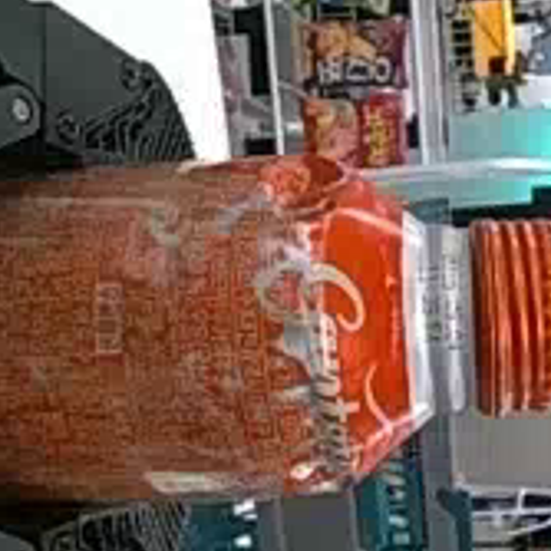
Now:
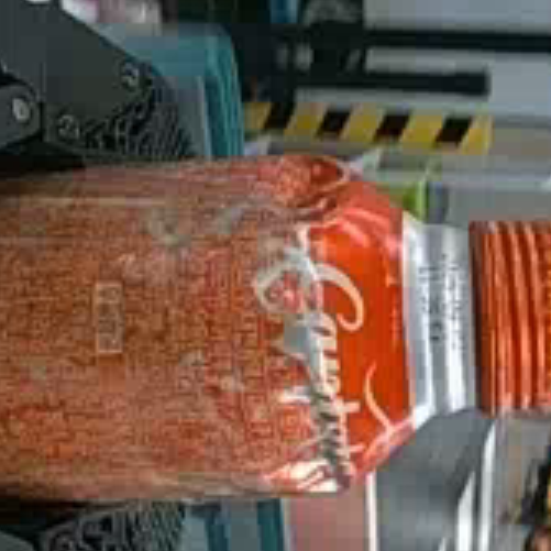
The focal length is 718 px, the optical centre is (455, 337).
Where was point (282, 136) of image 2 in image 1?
hidden
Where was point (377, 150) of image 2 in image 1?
hidden
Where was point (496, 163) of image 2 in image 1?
hidden
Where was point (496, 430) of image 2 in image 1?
out of view
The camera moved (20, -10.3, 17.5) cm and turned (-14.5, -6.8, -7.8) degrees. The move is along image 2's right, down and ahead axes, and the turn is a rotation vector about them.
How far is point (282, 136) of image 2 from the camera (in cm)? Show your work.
Same point in image 1: hidden, so can't triangulate
Estimated depth ≈ 226.5 cm
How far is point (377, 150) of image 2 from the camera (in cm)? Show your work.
Same point in image 1: hidden, so can't triangulate
Estimated depth ≈ 217.5 cm
